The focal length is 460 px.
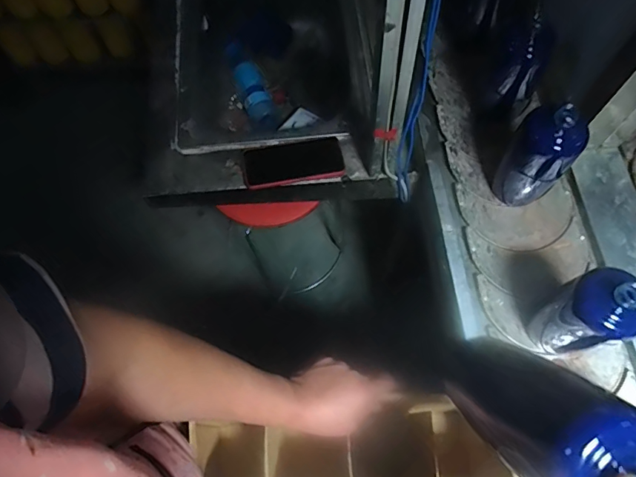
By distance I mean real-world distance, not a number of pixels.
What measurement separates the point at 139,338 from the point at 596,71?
2.202 ft

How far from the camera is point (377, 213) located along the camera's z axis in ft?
4.379

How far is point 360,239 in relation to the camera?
136.4 cm

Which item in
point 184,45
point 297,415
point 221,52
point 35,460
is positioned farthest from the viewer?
point 221,52

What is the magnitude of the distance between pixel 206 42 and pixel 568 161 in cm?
76.5

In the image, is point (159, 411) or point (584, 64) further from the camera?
point (584, 64)

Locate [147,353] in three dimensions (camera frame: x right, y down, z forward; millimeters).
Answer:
(-131, 89, 353)

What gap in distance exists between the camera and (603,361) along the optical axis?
0.625 meters

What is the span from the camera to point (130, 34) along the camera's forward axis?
148.0 cm

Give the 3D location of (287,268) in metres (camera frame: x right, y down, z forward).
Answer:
(-0.094, 0.094, 1.431)

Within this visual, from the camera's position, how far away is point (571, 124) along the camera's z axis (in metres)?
0.563

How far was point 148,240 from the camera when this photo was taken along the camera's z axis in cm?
144.1

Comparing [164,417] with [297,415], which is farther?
[297,415]

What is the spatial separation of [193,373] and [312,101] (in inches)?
32.63

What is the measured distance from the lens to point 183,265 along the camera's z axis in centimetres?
145.8

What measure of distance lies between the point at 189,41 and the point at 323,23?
0.969 feet

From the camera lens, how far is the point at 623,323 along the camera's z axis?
1.639 ft

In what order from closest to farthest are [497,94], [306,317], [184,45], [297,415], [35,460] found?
[35,460] < [297,415] < [497,94] < [184,45] < [306,317]

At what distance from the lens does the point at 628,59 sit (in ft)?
1.898

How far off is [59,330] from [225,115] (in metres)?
0.791

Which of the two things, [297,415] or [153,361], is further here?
[297,415]

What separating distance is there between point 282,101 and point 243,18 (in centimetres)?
19.6

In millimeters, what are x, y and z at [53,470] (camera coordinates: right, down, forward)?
(-110, 97, 191)
